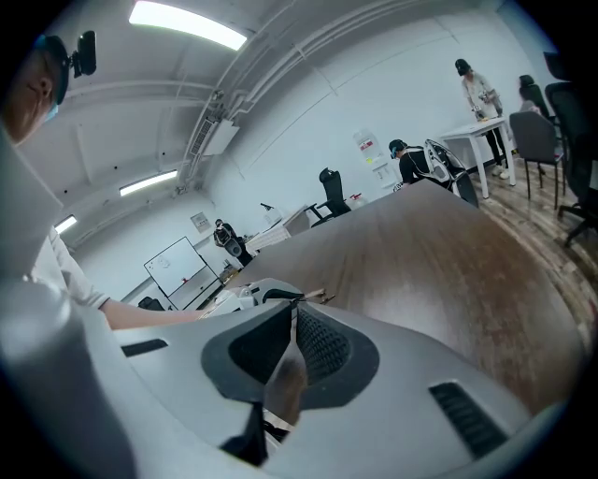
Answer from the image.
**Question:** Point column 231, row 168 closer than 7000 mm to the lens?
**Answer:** Yes.

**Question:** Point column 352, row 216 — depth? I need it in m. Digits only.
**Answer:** 0.648

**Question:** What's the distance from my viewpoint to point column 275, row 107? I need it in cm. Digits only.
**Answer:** 208.9

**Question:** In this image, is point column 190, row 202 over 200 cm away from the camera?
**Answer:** Yes.

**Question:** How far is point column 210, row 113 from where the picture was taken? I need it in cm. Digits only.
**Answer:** 190.7

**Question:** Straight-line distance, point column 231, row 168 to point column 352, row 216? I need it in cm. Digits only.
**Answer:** 357.6

